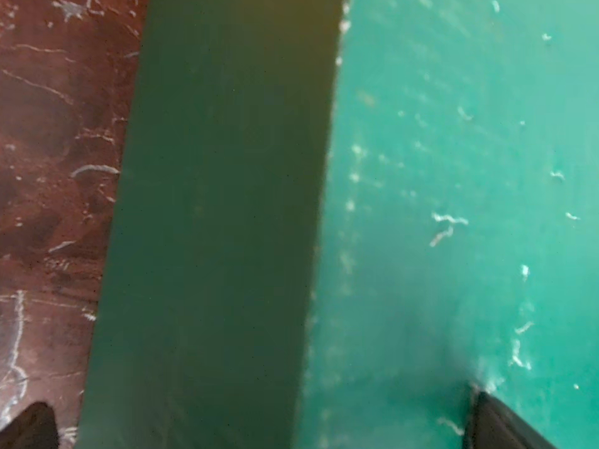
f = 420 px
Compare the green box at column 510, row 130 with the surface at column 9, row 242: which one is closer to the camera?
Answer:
The green box at column 510, row 130
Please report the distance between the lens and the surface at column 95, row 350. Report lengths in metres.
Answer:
0.144 metres
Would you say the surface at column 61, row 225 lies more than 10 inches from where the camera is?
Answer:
No
